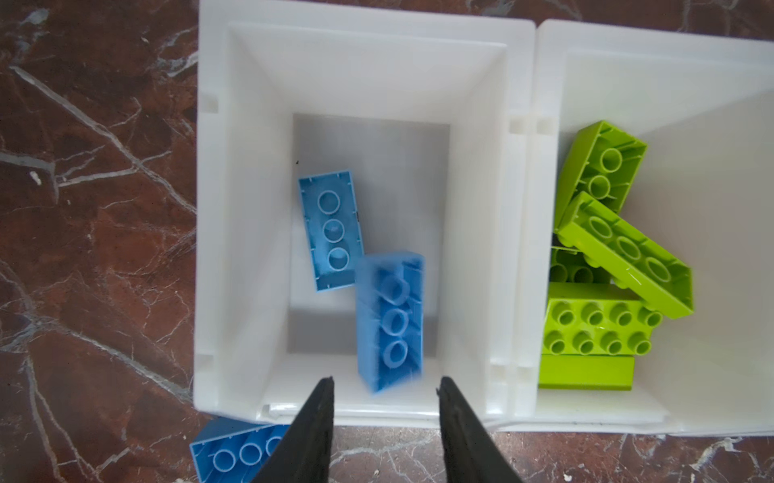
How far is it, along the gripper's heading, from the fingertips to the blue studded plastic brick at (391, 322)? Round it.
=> 4 centimeters
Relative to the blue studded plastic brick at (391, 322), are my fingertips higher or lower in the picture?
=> Lower
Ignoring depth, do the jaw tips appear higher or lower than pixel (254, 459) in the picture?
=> Higher
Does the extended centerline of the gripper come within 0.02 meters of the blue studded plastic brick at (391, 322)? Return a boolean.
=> True
